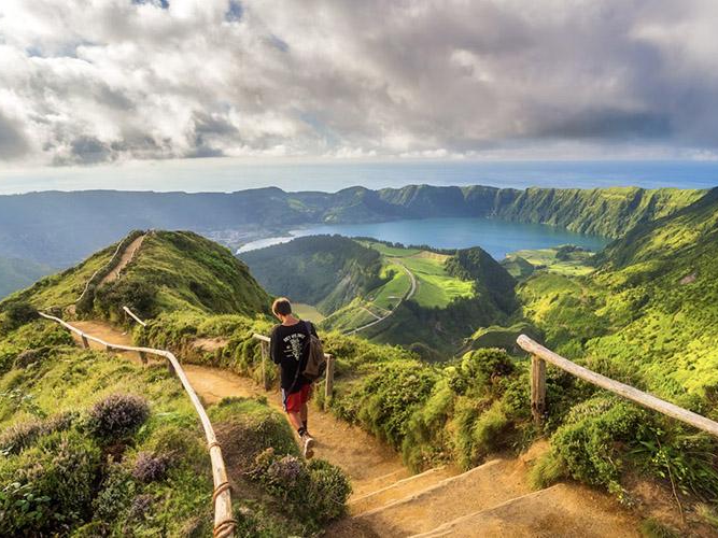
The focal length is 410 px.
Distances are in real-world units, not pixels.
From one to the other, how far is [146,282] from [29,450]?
86.6 feet

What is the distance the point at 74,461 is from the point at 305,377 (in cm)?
372

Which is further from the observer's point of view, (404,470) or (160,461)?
(404,470)

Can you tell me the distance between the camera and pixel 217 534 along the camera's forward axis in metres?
4.24

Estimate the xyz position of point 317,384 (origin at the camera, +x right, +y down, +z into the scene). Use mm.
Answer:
(-1315, 3724, 13126)

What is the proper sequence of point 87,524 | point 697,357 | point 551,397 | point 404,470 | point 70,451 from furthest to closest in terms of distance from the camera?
point 697,357 > point 404,470 > point 551,397 > point 70,451 > point 87,524

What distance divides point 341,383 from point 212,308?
22926 mm

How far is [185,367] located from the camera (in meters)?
17.4

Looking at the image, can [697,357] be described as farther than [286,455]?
Yes

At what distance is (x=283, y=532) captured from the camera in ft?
16.1

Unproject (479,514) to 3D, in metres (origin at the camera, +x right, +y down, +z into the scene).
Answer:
(1.66, 3.38, 5.47)

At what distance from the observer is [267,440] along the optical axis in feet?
21.0

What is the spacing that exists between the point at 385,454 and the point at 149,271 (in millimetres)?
29395

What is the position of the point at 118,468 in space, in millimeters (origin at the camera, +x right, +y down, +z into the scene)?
(-3184, 2672, 5646)

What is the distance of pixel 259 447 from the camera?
20.7 ft

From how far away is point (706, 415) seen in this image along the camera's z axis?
6339mm

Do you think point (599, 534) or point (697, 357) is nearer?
point (599, 534)

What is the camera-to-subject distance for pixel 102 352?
1810cm

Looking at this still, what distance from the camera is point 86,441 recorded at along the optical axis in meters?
6.09

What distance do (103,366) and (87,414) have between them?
9.79 meters

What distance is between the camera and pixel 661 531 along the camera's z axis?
4.72 metres

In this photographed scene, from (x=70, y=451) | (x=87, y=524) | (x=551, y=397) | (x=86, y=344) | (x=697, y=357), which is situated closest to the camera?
(x=87, y=524)

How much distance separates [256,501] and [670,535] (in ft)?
16.6
